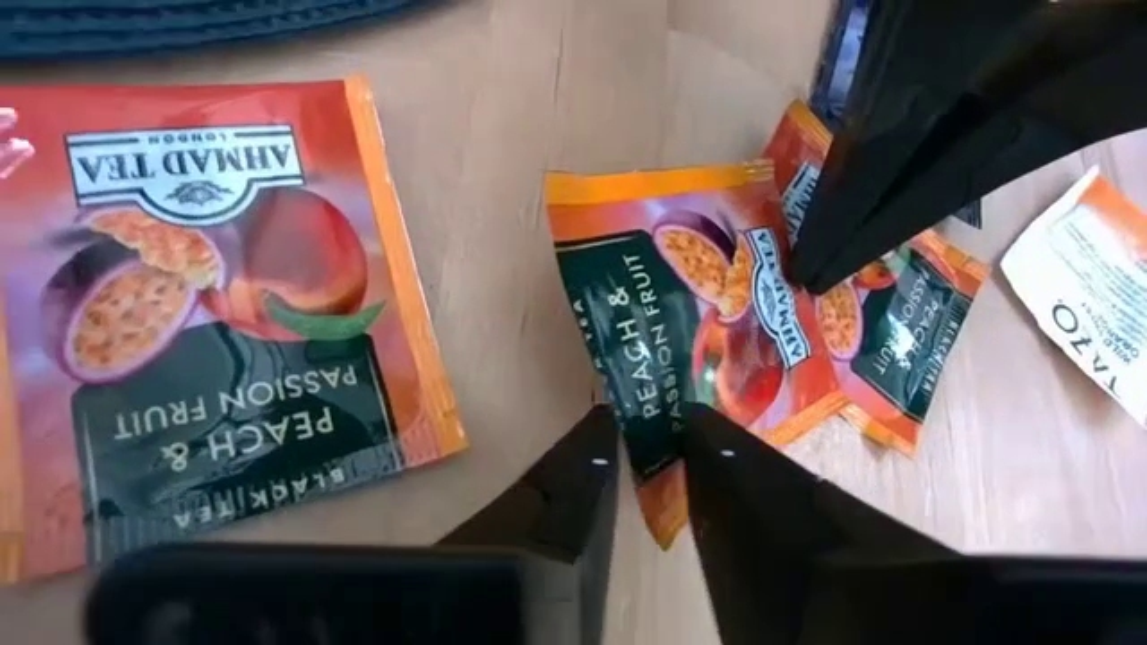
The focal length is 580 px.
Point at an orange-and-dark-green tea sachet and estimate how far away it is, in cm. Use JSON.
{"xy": [224, 387], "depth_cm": 9.0}
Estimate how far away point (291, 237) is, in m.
0.10
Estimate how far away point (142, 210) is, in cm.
9.2
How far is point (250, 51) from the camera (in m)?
0.11
